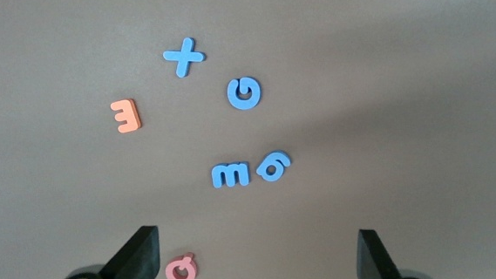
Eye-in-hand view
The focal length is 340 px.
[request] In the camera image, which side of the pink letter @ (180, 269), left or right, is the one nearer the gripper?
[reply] right
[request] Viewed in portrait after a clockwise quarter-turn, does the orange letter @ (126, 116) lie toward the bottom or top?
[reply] top
